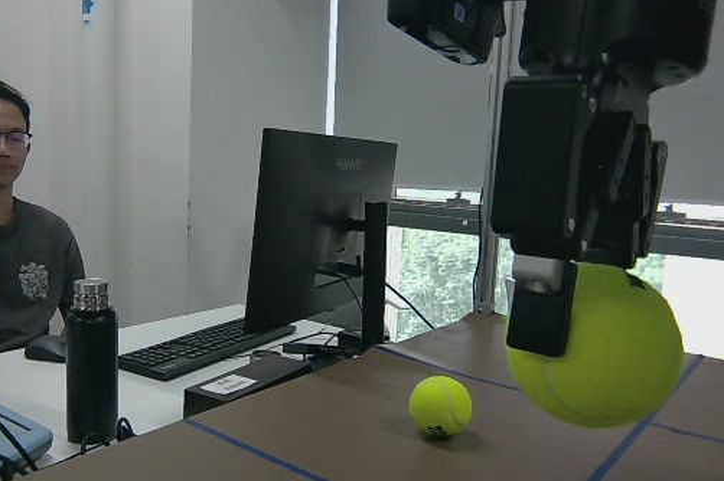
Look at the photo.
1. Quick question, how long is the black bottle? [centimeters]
22.7cm
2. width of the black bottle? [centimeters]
6.6cm
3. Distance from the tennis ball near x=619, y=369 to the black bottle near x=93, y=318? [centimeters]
76.9cm
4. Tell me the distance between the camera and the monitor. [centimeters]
114.3cm
